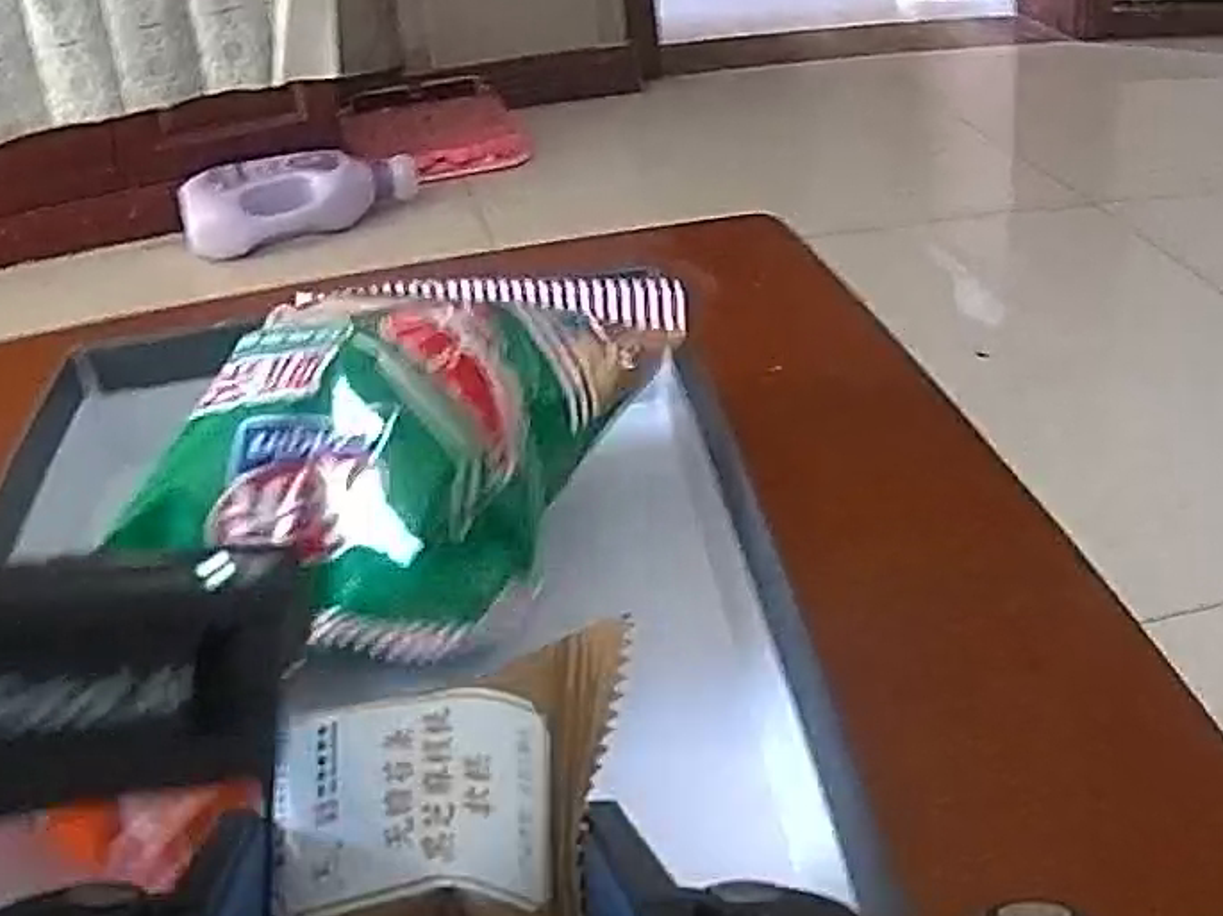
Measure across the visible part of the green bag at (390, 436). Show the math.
Real size ≈ 7.9 cm
Opposite edges: (233, 342), (543, 527)
Size in the image = √((543 − 233)² + (527 − 342)²) = 361 px
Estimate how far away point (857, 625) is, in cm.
29.4
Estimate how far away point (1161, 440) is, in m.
1.131
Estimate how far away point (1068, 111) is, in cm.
195.1
